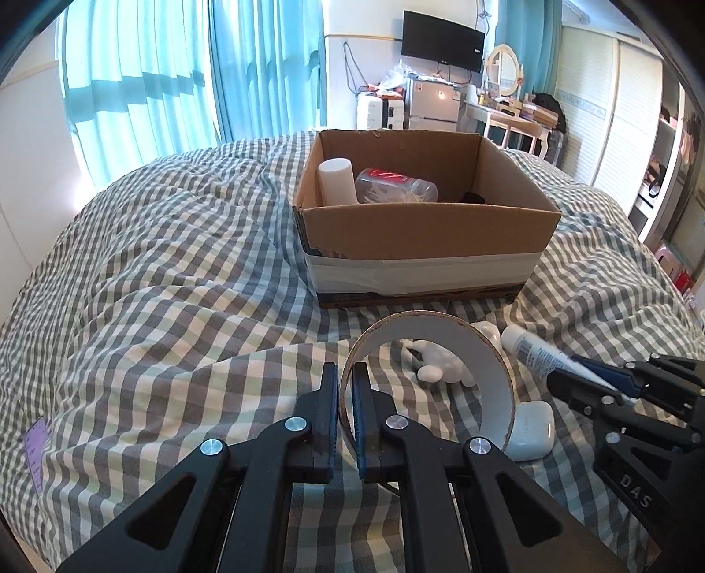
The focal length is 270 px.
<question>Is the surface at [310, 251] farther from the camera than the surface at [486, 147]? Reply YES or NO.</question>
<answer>NO</answer>
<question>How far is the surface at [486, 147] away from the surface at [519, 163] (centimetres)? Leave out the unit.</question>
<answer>42.3</answer>
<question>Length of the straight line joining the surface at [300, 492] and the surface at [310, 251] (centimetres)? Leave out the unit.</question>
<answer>15.8</answer>
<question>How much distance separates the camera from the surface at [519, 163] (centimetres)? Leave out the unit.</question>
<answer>53.3</answer>
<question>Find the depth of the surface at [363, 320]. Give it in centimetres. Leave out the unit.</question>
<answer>24.0</answer>
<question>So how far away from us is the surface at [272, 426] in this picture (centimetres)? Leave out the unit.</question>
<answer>7.5</answer>
